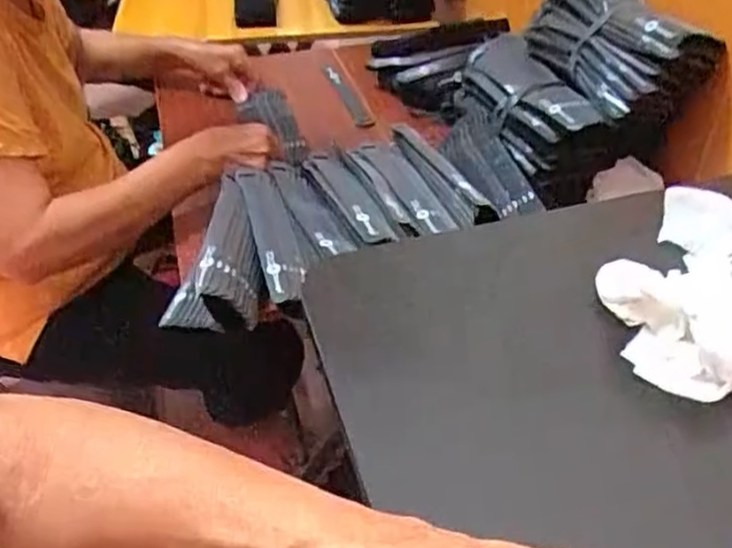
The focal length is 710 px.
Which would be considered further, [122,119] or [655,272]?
[122,119]

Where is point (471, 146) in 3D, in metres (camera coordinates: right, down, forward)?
(0.133, -0.161, 0.888)

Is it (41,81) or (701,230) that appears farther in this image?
(41,81)

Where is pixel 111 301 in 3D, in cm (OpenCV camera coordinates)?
(-31.7, 3.5, 88.7)

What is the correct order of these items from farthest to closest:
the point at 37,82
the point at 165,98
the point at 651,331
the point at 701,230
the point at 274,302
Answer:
the point at 165,98 → the point at 37,82 → the point at 274,302 → the point at 701,230 → the point at 651,331

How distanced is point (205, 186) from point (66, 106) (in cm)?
29.2

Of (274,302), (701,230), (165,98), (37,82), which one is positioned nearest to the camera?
(701,230)

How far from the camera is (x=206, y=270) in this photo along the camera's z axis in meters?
0.670

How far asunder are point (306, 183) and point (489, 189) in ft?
0.706

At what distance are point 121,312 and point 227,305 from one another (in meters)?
0.318

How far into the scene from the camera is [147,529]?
28.7 centimetres

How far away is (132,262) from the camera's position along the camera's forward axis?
844mm

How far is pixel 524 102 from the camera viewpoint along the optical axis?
79.4cm

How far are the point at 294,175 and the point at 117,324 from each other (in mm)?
302

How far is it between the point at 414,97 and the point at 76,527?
32.79 inches

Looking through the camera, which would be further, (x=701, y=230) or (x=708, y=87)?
(x=708, y=87)

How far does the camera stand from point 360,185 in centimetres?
82.1

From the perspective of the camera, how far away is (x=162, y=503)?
0.288m

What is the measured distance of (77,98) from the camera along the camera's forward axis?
97.2 centimetres

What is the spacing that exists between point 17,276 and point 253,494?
596 millimetres

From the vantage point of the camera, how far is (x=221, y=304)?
63.6 centimetres

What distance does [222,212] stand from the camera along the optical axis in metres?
0.784

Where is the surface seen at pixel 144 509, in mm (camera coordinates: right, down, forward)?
(-90, 96, 288)
